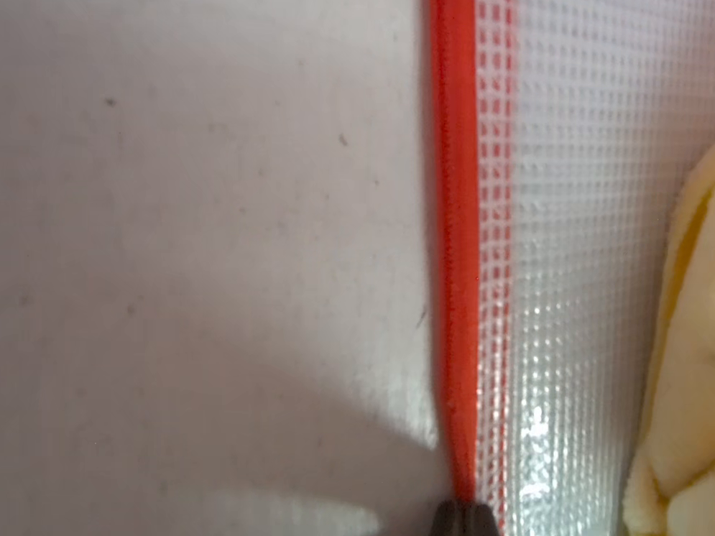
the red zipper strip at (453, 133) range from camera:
8.1 cm
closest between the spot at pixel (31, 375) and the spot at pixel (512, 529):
the spot at pixel (31, 375)
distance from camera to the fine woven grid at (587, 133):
8.8 cm
